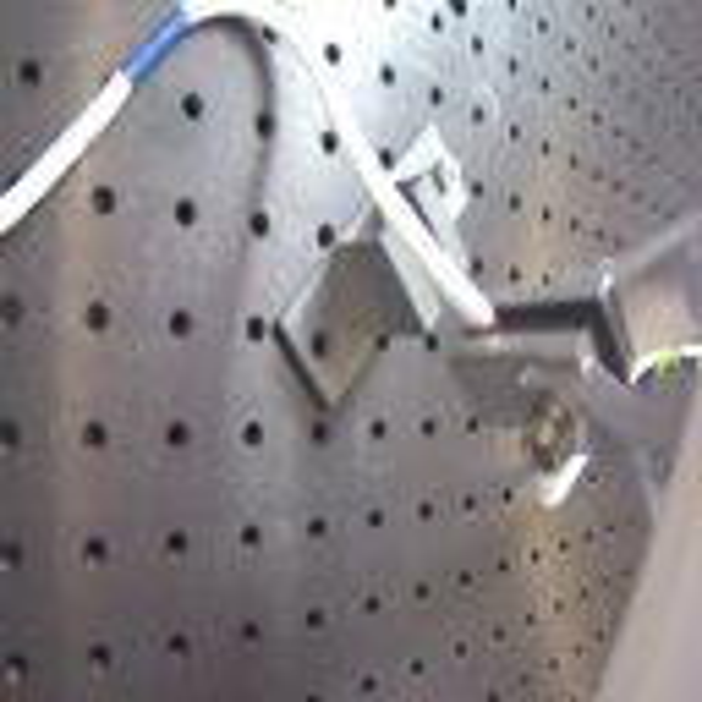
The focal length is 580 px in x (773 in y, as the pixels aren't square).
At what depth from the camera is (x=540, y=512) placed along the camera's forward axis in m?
0.268

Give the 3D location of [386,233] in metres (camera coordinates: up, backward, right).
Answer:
(0.028, -0.172, 0.009)

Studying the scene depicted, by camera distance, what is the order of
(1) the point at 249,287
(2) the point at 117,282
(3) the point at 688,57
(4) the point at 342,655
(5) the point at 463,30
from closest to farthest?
(2) the point at 117,282, (1) the point at 249,287, (4) the point at 342,655, (5) the point at 463,30, (3) the point at 688,57

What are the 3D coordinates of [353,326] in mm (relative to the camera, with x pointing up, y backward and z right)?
(7, -197, -1)

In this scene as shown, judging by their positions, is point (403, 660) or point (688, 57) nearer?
point (403, 660)

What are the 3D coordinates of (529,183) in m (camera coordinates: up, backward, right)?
(0.060, -0.258, 0.081)

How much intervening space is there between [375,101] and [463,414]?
0.100m

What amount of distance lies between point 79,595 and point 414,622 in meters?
0.129

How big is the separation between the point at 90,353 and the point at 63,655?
0.218 feet

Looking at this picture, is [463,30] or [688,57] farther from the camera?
[688,57]

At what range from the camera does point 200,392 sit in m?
0.169

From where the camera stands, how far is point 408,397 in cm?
21.6

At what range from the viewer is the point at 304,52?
0.548 feet

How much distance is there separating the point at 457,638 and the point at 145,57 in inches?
8.16

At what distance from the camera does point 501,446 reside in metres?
0.249

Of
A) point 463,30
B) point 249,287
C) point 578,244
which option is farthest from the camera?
point 578,244

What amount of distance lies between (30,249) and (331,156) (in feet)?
0.334

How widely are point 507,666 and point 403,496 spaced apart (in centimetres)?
10.1

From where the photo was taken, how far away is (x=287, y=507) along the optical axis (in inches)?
7.36

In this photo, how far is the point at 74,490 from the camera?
14.6 cm

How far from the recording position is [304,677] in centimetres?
19.1

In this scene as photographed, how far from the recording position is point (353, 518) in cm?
20.3

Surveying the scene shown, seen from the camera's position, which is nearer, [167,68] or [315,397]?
[167,68]
